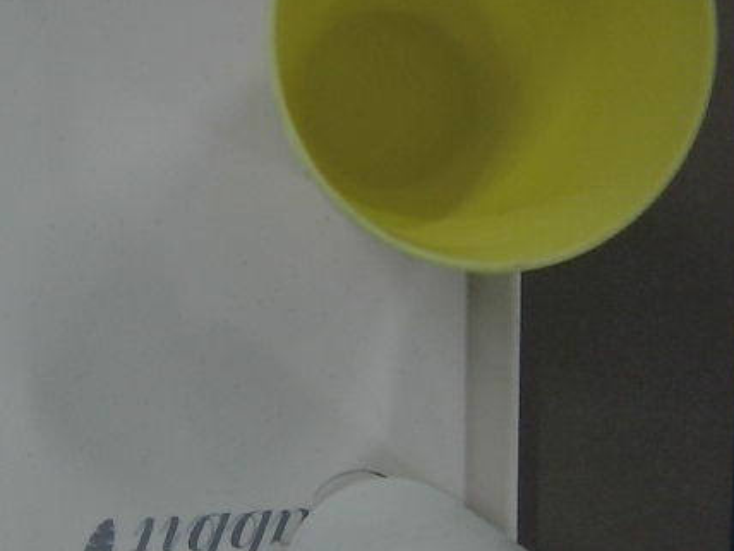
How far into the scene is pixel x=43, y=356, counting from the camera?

20.1 cm

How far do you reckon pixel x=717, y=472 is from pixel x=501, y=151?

12.2 cm

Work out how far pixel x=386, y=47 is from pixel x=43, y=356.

12.0 cm

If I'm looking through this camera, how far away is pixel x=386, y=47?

21.0 cm

